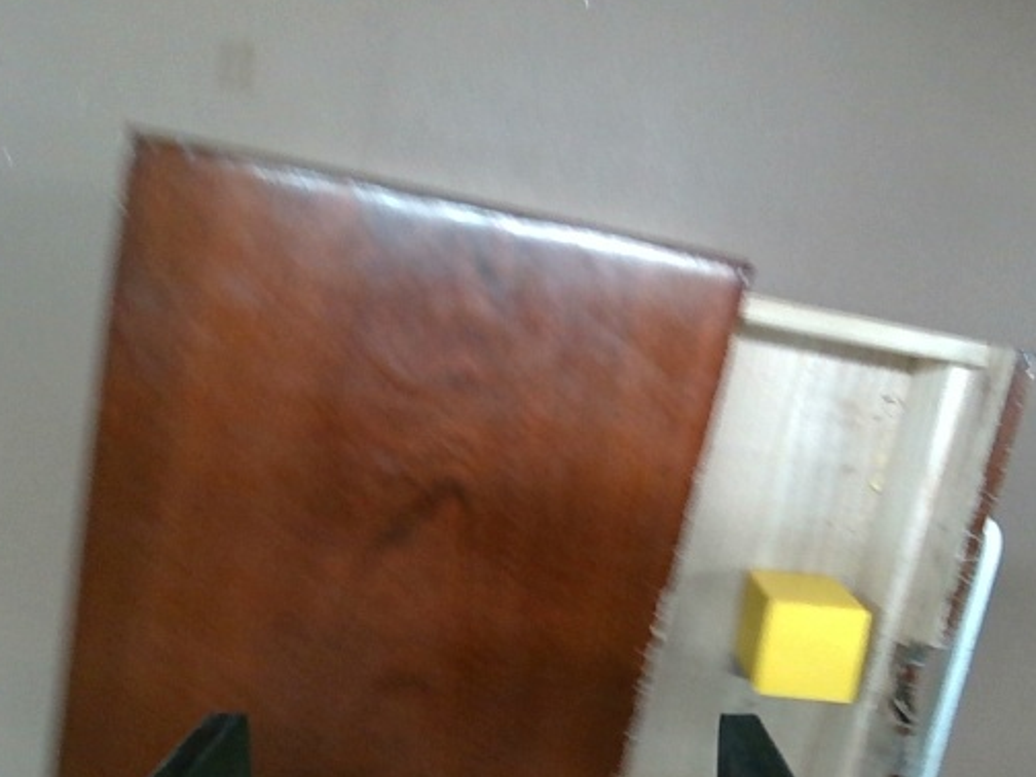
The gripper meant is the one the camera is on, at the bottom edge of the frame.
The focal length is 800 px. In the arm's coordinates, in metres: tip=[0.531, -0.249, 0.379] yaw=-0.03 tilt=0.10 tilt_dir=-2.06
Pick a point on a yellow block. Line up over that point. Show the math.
Yellow block: pixel (802, 642)
Spot straight below the gripper: (530, 516)
Offset right in the image ≈ 0.126 m
Offset up in the image ≈ -0.074 m
Image right, in the arm's axes = (cos(yaw), sin(yaw)) = (cos(-0.03), sin(-0.03)) = (1.000, -0.030)
Image up, in the arm's axes = (-sin(yaw), cos(yaw)) = (0.030, 1.000)
Move = offset right * image right + offset up * image up = 0.126 * (1.000, -0.030) + (-0.074) * (0.030, 1.000) = (0.124, -0.078) m
Goal = tip + move = (0.531, -0.249) + (0.124, -0.078) = (0.655, -0.327) m
Distance to move = sqrt(0.124^2 + (-0.078)^2) = 0.146 m
Already lined up (within 0.02 m)? 0.146 >= 0.02, so no
